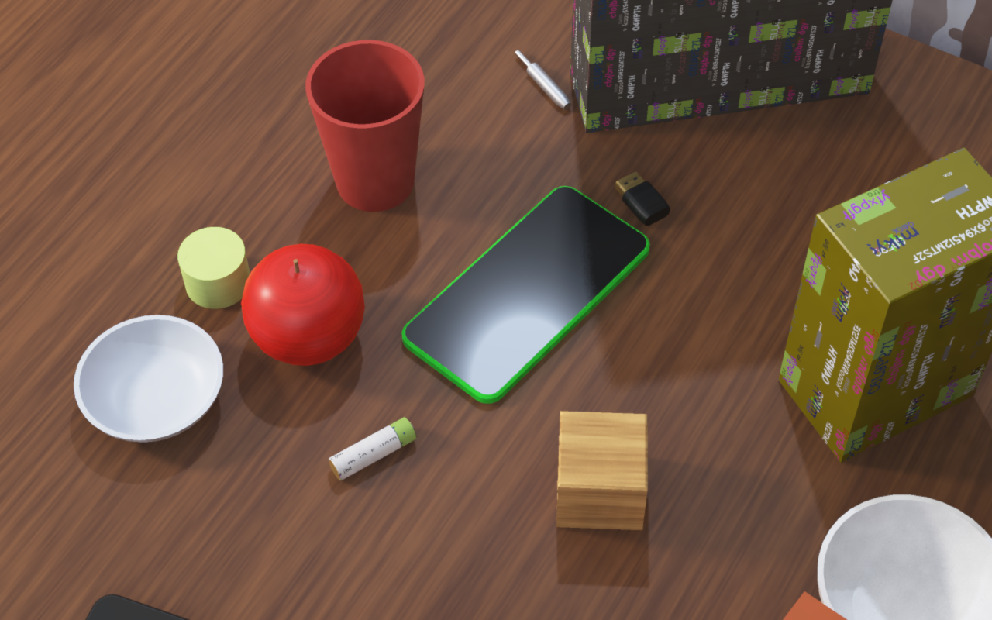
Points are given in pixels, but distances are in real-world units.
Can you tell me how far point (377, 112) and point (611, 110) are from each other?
0.149 meters

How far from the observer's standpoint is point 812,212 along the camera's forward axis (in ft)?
3.537

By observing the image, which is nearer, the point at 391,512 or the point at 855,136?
the point at 391,512

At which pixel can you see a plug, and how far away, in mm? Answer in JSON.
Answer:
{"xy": [545, 82], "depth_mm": 1132}

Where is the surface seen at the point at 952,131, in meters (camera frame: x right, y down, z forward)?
(0.296, -0.116, 1.115)

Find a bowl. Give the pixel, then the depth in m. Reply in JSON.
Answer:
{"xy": [149, 378], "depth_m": 1.007}

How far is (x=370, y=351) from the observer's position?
1.022m

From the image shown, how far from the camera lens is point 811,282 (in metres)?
0.915

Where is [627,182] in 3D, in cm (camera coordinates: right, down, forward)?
(8.2, -8.0, 108.1)

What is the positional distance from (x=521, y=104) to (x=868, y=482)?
13.52 inches

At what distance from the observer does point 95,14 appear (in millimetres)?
1184

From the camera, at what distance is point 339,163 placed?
104.3 centimetres

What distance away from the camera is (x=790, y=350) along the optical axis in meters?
0.975

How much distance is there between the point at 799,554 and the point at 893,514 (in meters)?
0.056

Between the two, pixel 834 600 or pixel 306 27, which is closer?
pixel 834 600

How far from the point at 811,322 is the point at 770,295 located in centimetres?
10.9

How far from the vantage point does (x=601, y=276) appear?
3.416 ft

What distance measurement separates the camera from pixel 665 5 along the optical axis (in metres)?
1.033

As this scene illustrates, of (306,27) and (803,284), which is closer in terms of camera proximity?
(803,284)
